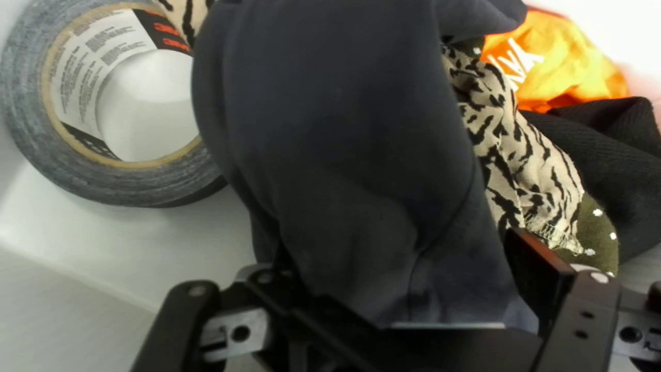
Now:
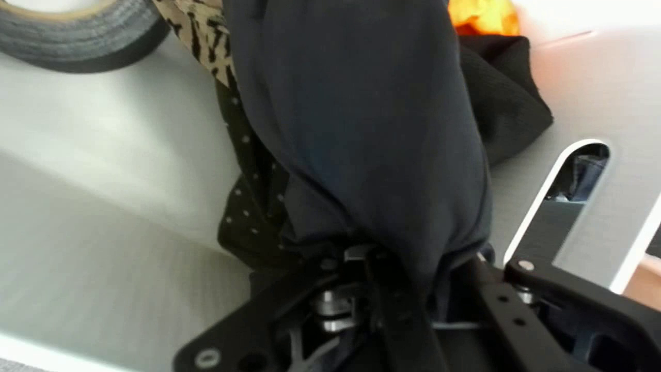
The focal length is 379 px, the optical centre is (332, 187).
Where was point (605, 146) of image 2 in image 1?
out of view
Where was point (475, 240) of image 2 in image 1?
moved
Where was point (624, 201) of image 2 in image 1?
out of view
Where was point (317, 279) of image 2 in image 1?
on the gripper
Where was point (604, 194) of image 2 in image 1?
out of view
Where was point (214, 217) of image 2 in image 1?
hidden
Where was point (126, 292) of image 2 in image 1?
out of view
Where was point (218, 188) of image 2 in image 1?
hidden
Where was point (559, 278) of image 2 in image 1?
on the gripper
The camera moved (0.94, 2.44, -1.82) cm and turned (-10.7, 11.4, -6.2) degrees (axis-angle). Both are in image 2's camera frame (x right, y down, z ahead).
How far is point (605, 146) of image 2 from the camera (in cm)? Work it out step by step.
Match in image 1: out of view, so can't triangulate
Estimated depth ~ 22.6 cm
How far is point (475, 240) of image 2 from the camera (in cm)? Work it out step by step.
Match in image 1: it moved, so can't triangulate
Estimated depth ~ 12.1 cm
